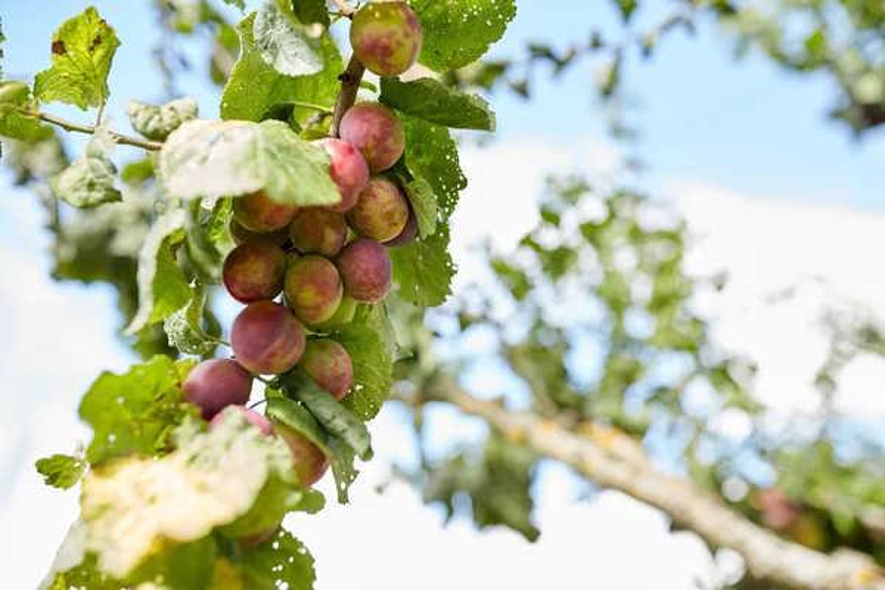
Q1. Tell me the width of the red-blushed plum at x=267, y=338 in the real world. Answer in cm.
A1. 3.2

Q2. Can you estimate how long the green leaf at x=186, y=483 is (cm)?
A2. 8.7

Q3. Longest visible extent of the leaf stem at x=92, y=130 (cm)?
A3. 7.0

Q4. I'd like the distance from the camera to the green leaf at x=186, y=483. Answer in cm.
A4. 48.1

